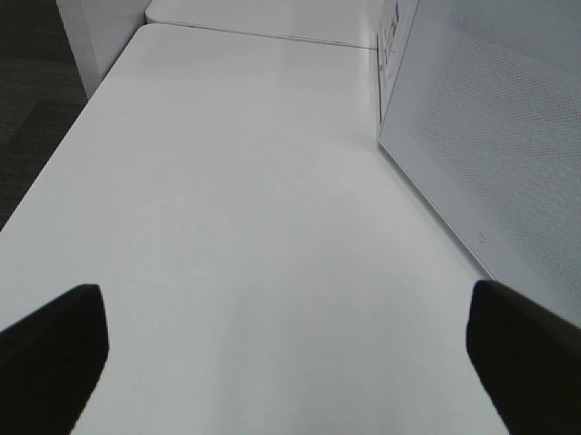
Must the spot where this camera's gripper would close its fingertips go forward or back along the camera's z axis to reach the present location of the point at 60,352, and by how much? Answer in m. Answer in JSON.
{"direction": "back", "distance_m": 0.023}

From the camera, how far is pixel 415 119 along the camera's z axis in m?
0.456

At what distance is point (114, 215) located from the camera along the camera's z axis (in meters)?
0.447

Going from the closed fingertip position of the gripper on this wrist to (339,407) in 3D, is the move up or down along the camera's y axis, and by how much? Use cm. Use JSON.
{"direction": "down", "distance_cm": 12.4}

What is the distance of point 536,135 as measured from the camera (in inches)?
12.61

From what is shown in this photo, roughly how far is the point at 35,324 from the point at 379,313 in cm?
33.3

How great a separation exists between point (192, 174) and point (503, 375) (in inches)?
16.52

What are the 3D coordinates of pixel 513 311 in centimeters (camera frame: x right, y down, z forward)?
(5.0, 2.5, 10.1)

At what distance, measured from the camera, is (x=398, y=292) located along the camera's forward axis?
1.327 ft

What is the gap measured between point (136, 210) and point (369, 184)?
24.6 centimetres

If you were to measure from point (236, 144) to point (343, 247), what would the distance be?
184 mm

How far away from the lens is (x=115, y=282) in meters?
0.395

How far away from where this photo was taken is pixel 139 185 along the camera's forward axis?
0.475 m

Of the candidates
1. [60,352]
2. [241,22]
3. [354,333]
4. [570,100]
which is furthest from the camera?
[241,22]

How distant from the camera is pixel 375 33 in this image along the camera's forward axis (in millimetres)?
712

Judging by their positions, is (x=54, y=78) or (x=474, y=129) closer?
(x=474, y=129)

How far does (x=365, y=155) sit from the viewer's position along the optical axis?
52.4 centimetres

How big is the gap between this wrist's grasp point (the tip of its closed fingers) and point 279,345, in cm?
26.0

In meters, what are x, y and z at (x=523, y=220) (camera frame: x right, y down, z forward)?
(0.181, 0.018, 0.349)

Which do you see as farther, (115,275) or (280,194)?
(280,194)

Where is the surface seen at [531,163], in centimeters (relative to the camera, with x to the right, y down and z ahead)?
(17.7, -2.5, 33.0)

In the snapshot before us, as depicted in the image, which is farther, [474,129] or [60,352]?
[474,129]

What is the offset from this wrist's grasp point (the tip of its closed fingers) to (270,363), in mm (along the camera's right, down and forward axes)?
(-14, 99, 234)

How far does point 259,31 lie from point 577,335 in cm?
68.3

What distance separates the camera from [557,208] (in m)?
0.316

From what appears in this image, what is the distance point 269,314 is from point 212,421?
93mm

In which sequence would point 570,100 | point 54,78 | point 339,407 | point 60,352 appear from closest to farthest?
point 60,352 → point 570,100 → point 339,407 → point 54,78
